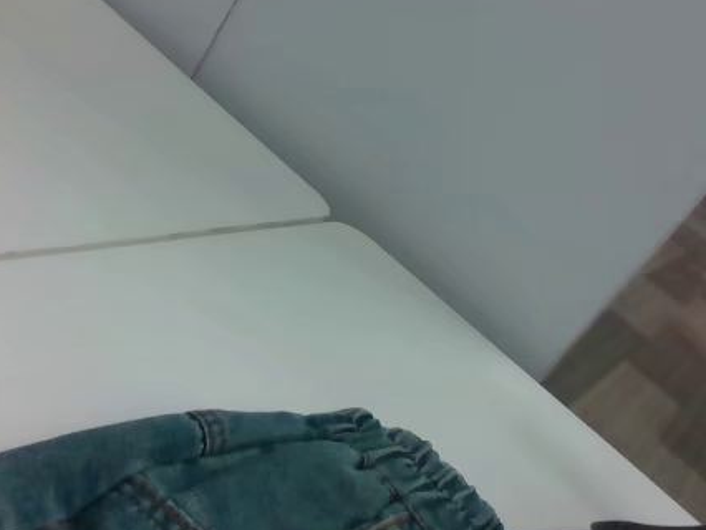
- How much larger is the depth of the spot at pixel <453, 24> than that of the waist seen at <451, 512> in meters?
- 0.353 m.
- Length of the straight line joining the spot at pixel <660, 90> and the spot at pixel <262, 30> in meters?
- 0.306 m.
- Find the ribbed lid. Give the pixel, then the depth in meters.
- Can't see any ribbed lid.
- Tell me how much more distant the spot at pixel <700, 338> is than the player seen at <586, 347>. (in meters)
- No player visible.
